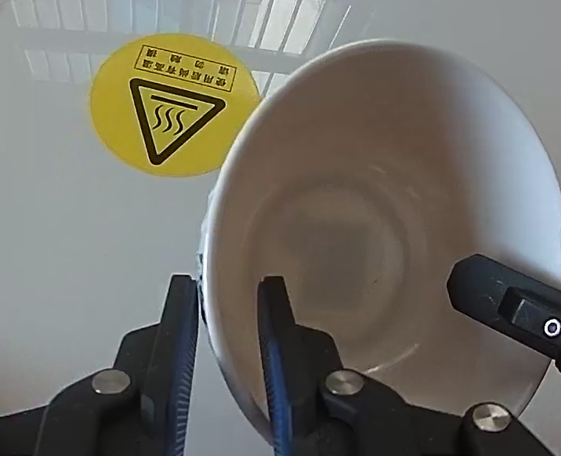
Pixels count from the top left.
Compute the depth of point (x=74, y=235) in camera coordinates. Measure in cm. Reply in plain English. From where the picture was taken, point (x=74, y=235) is about 21.5 centimetres away.
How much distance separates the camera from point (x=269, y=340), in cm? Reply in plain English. In this image, the depth of point (x=269, y=340) is roughly 9.4 centimetres.
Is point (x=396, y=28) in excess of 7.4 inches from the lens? Yep.
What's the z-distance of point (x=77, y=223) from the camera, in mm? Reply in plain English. The z-distance from the camera to point (x=77, y=223) is 217 millimetres.
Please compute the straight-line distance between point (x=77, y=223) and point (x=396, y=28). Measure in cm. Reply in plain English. The estimated distance from point (x=396, y=28) to point (x=77, y=223) is 25.1 centimetres.
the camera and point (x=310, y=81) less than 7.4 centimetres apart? Nope.
